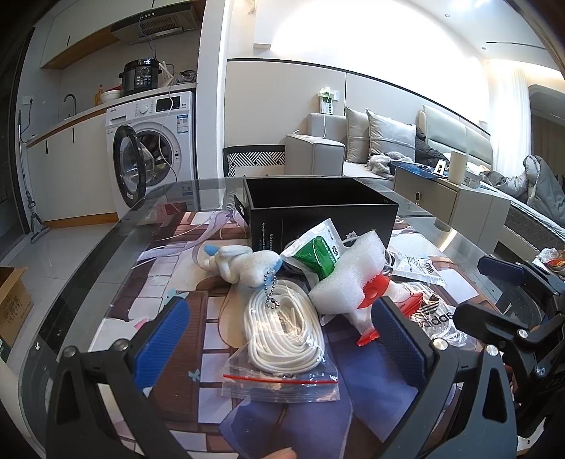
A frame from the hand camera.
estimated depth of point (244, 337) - 15.8 cm
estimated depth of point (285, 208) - 20.4 cm
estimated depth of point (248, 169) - 177.7 cm
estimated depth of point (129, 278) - 20.6 cm
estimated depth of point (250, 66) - 137.3 cm
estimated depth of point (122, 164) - 101.7 cm
